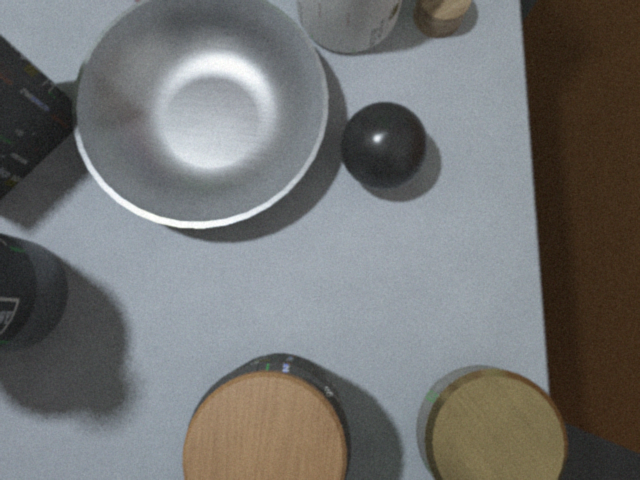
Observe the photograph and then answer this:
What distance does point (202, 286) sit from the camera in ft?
1.157

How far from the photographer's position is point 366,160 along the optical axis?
31.7cm

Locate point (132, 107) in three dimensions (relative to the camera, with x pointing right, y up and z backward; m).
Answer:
(-0.130, 0.092, -0.361)

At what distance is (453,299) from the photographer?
352 mm

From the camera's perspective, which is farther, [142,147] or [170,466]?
[142,147]

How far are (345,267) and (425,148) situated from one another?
0.311ft

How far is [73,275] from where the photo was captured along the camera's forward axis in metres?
0.353

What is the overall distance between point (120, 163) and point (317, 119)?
13.3cm

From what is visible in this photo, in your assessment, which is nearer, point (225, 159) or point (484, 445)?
point (484, 445)

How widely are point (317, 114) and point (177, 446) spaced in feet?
0.765

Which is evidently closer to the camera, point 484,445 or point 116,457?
point 484,445

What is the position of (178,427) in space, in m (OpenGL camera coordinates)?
(-0.092, -0.122, -0.339)

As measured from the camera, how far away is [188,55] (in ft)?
1.211

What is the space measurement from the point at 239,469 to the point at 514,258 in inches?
8.91

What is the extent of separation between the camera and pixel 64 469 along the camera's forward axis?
0.334 m

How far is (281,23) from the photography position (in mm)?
345

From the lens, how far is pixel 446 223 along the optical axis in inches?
14.18
